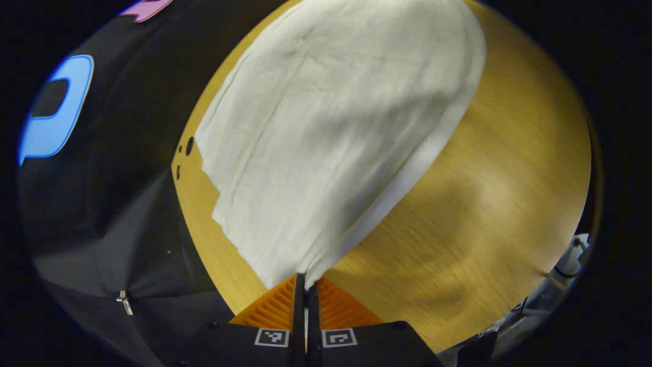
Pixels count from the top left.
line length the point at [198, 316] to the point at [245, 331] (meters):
0.657
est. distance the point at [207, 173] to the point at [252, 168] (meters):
0.147
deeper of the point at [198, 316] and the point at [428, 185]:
point at [198, 316]
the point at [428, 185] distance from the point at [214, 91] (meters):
0.494
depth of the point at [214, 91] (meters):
0.372
